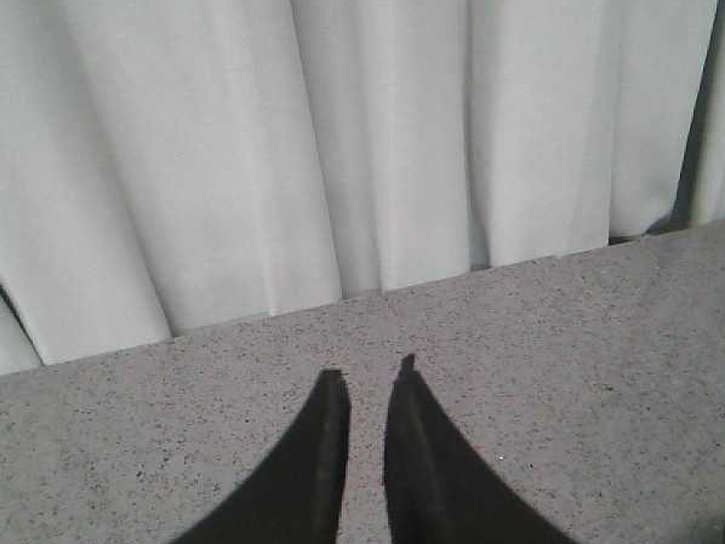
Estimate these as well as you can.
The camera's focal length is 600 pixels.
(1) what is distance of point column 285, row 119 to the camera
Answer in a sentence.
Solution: The camera depth at point column 285, row 119 is 436mm.
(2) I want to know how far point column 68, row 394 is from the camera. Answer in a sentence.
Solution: In this image, the depth of point column 68, row 394 is roughly 491mm.
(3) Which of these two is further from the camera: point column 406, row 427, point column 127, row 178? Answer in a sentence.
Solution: Of point column 406, row 427 and point column 127, row 178, the one farther from the camera is point column 127, row 178.
